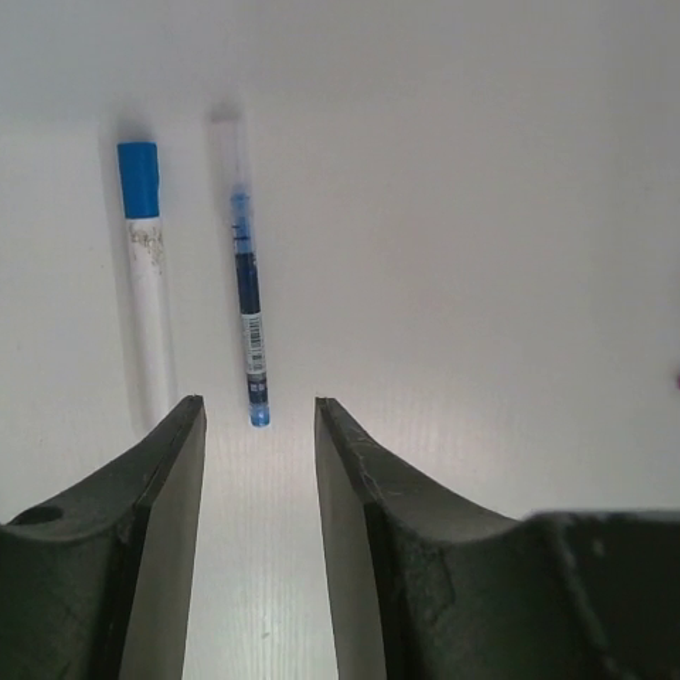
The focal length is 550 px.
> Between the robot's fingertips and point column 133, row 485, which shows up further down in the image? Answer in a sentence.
Point column 133, row 485 is further down in the image.
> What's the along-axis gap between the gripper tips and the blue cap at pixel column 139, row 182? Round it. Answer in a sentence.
The remaining forward travel before the fingers are even with the blue cap at pixel column 139, row 182 is 12 centimeters.
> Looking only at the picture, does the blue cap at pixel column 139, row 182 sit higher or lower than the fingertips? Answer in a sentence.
The blue cap at pixel column 139, row 182 is higher in the picture.
